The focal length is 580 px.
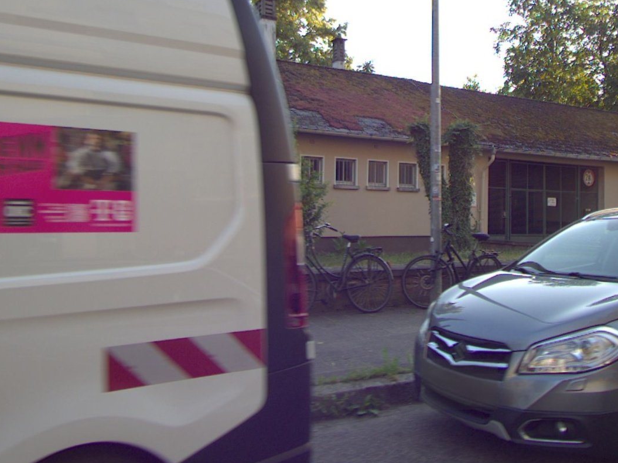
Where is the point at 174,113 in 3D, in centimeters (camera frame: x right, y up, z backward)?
(-49, 42, -212)

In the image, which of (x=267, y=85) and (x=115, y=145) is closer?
(x=115, y=145)

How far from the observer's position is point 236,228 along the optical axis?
85.5 inches

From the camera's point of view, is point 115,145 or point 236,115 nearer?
point 115,145

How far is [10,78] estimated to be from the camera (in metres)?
1.90

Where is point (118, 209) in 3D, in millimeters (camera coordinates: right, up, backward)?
(-647, 74, -2012)

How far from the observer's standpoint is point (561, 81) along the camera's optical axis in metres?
37.5

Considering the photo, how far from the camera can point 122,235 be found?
6.59ft

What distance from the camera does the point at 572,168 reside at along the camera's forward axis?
22676 millimetres

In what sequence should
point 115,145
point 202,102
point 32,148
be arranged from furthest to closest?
point 202,102, point 115,145, point 32,148

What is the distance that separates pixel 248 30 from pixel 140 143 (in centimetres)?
59

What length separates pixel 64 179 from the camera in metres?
1.95

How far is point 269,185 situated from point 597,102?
35625mm

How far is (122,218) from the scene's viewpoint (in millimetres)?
2006

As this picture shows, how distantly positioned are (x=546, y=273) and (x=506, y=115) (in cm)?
1919

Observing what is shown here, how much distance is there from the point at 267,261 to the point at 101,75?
2.90 feet

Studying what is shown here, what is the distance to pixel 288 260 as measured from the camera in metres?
2.30

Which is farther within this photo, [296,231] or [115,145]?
[296,231]

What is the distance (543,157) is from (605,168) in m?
3.43

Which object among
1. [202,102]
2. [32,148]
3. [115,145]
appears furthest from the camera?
[202,102]

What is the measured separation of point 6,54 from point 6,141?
283 mm

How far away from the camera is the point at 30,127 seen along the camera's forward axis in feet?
6.27

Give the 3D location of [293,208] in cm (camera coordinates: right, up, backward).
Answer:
(-6, 9, -230)
